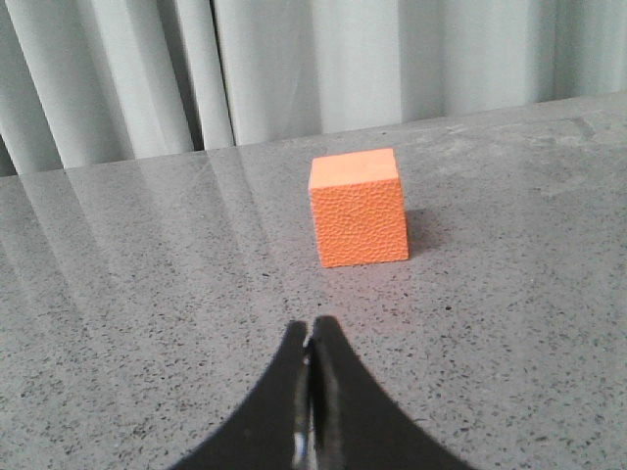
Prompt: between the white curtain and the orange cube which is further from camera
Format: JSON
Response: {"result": "white curtain"}

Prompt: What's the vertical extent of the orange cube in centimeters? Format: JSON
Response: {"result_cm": 6.0}

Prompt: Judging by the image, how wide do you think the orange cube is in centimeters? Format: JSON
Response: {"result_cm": 5.8}

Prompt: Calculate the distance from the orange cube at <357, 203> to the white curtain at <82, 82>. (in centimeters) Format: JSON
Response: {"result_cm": 53.0}

